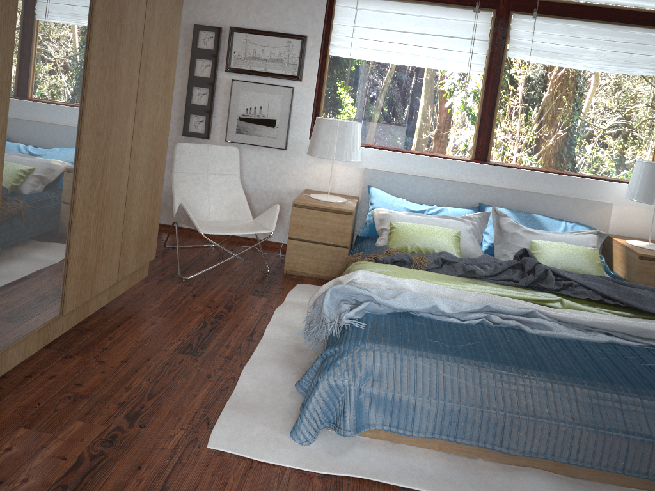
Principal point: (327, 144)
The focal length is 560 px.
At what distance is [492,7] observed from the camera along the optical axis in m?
4.35

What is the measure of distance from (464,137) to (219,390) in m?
2.85

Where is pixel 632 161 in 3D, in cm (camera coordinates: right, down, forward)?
(236, 13, 431)

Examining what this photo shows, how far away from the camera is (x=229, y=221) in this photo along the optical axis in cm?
399

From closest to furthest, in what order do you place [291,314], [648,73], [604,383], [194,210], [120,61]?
1. [604,383]
2. [120,61]
3. [291,314]
4. [194,210]
5. [648,73]

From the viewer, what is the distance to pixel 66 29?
2028mm

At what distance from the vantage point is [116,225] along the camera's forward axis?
8.53 ft

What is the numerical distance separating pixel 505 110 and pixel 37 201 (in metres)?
3.45

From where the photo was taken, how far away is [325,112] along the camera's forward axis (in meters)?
4.55

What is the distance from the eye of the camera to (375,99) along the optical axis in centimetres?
450

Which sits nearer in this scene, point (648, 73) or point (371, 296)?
point (371, 296)

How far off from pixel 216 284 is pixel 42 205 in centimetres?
164

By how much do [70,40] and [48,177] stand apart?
0.51 metres

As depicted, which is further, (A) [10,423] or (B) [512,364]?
(B) [512,364]

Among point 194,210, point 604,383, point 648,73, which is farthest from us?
point 648,73

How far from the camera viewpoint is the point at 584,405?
79.7 inches

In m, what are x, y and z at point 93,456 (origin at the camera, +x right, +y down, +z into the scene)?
(-0.75, 1.00, 1.78)

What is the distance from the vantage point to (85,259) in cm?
236

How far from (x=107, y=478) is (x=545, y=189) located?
352 centimetres

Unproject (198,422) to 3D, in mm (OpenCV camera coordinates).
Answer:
(-470, 1017, 2036)

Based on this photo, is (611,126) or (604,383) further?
(611,126)

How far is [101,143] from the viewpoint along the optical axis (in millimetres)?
2362

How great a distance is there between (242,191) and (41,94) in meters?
2.29
